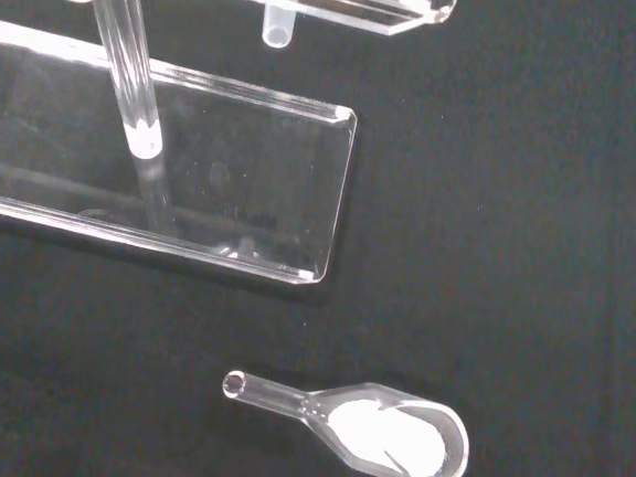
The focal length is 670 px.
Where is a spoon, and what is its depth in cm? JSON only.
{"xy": [382, 433], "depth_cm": 28.9}
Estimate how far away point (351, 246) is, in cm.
32.9
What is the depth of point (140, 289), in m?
0.31
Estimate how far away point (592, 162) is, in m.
0.36
